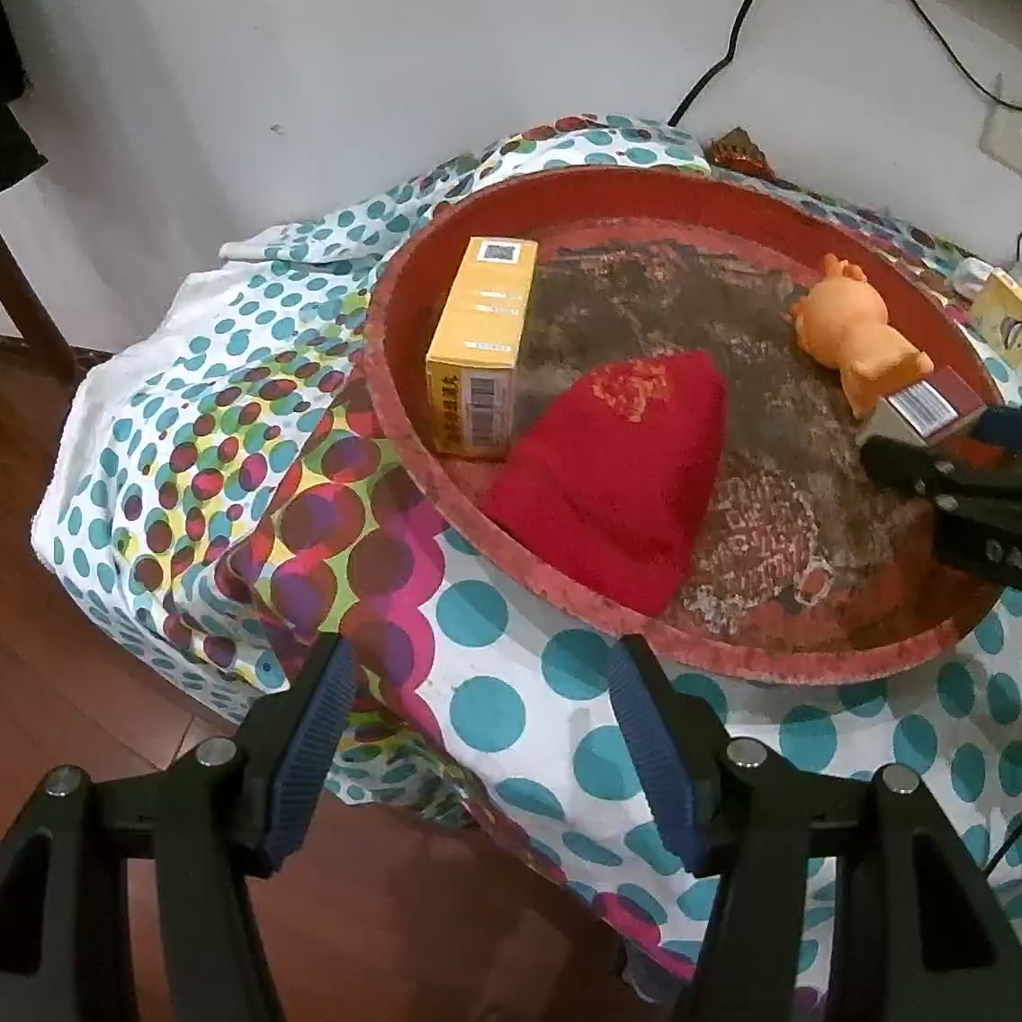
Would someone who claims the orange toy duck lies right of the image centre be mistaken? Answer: No.
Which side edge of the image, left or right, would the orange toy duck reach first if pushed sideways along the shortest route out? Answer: Right.
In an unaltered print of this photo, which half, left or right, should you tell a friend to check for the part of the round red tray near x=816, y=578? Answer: Right.
